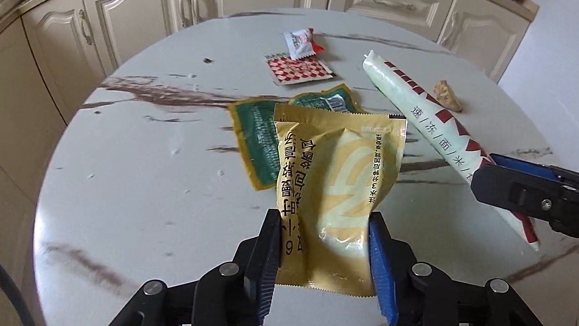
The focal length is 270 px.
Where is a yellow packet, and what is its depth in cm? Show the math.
Location: (340, 161)
Edge pixels: (322, 289), (341, 112)
Apparent span = sqrt((341 - 322)**2 + (289 - 112)**2) = 178 px
Actual span ~ 7.6 cm
Depth = focal length * actual span / apparent span = 270 * 7.6 / 178 = 11.5 cm
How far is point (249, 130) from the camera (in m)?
0.181
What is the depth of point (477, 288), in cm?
6.4
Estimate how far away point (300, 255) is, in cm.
10.4
